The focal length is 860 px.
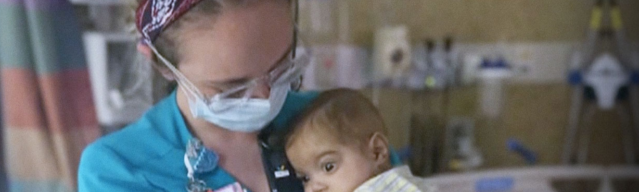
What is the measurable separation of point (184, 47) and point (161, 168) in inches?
7.9

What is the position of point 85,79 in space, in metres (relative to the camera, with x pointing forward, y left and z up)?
(2.48, 0.68, 0.05)

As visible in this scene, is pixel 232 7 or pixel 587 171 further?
pixel 587 171

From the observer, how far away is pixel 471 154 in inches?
129

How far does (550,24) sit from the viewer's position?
11.0ft

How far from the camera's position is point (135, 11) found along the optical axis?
1410 mm

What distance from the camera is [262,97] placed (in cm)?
140

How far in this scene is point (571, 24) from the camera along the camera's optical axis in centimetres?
338

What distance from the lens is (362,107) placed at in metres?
1.57

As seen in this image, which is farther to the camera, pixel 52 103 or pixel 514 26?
pixel 514 26

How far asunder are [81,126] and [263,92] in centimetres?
126

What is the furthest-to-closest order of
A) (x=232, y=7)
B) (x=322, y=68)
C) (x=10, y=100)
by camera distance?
(x=322, y=68) → (x=10, y=100) → (x=232, y=7)

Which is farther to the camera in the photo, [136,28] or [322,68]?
[322,68]

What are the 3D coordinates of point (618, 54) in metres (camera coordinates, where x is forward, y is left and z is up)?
(3.41, -1.15, 0.16)

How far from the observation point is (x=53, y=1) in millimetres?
2397

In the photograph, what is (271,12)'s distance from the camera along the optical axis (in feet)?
4.33

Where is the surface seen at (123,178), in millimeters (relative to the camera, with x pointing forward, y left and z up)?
(1327, 305, -128)

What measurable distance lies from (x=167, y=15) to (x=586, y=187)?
2.46 meters

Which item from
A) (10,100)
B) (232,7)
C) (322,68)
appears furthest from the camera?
(322,68)

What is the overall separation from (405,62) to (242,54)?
1.82 meters

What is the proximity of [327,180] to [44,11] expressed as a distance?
1234 mm

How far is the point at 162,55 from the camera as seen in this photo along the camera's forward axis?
1368mm

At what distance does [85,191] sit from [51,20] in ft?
3.86
